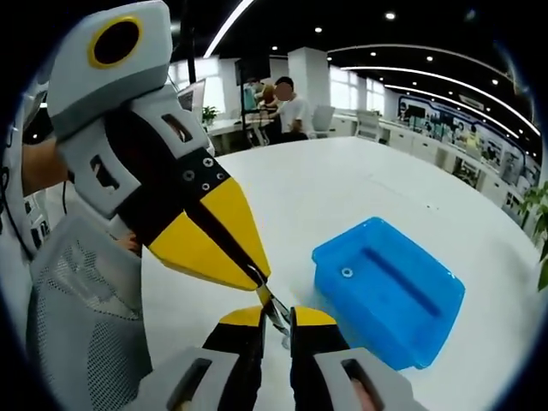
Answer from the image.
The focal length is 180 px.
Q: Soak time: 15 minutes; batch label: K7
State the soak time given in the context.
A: 15 minutes
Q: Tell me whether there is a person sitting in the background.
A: Yes, there is.
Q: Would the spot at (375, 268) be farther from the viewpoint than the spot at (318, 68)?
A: No.
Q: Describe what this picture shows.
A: Two grippers with yellow tips meet around a thin metallic object above a white table with a blue bin, in an office-like room with a person in the background.
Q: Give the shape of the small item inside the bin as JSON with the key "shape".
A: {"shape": "ring"}
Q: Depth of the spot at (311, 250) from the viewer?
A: 0.257 m.
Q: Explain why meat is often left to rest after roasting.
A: Resting lets the juices settle back through the meat, so it stays moister when cut.
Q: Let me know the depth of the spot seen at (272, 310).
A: 0.088 m.
